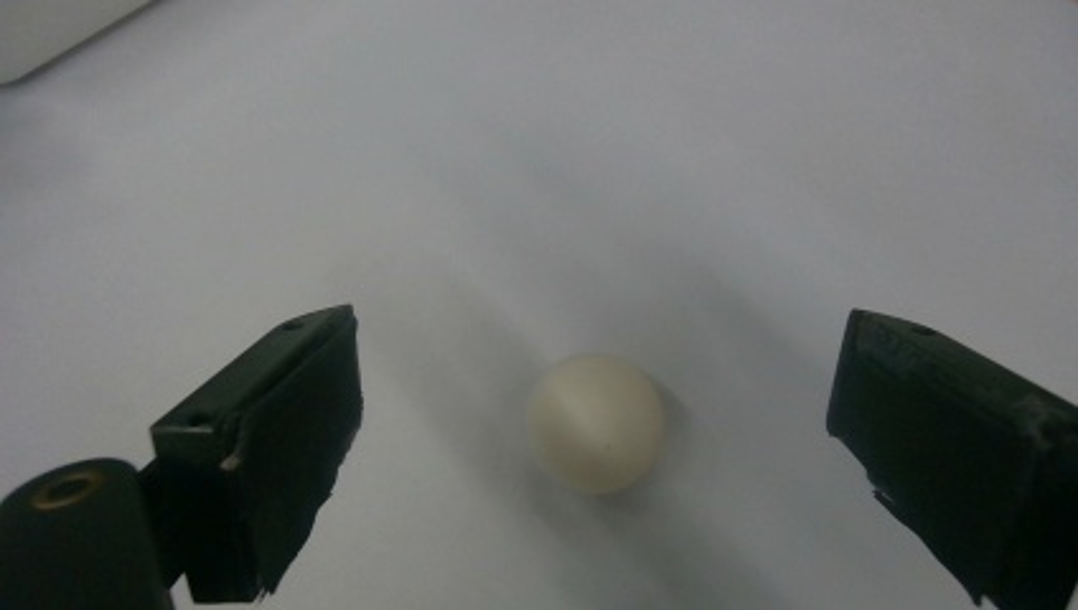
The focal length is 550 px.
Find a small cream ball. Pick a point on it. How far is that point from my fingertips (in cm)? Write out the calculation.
Where the fingertips would meet: at (581, 336), depth ≈ 11.2 cm
Small cream ball: at (596, 423), depth ≈ 14.5 cm
Forward = object depth - fingertip depth = 14.5 - 11.2 = 3.3 cm
Right of the fingertips ≈ 0.6 cm
Down from the fingertips ≈ 2.5 cm
Straight-line distance = √(forward² + right² + down²) = √(3.3² + 0.6² + 2.5²) = 4.2 cm
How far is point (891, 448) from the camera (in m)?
0.078
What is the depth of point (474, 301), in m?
0.200
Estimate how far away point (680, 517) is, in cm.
17.1
